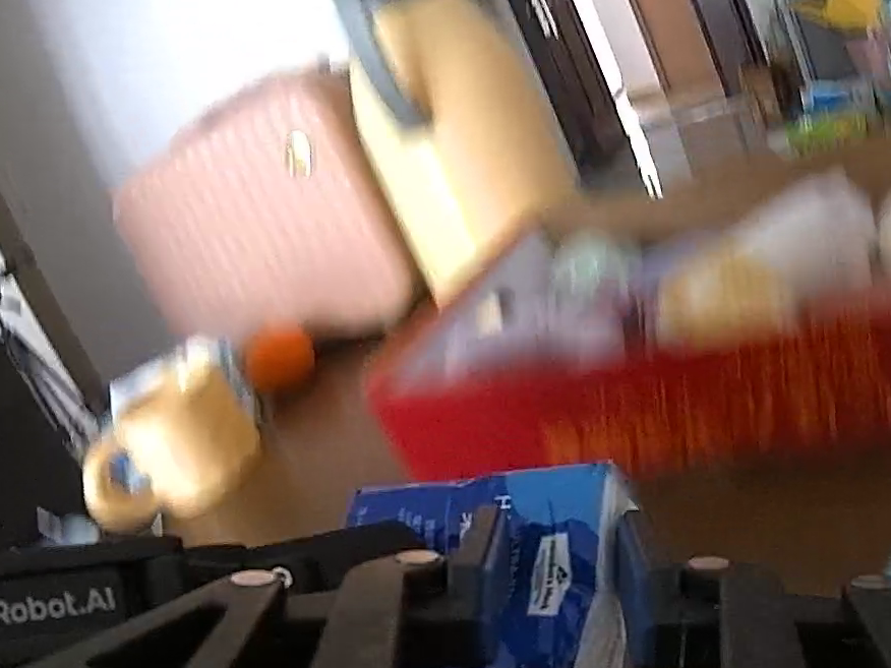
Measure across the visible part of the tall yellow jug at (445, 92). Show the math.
True size ~ 13.4 cm
Edges: (359, 133), (521, 57)
Size in pixels = sqrt((521 - 359)**2 + (133 - 57)**2) = 179 px
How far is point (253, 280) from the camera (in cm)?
66.6
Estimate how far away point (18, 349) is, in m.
2.211
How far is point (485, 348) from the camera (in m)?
0.369
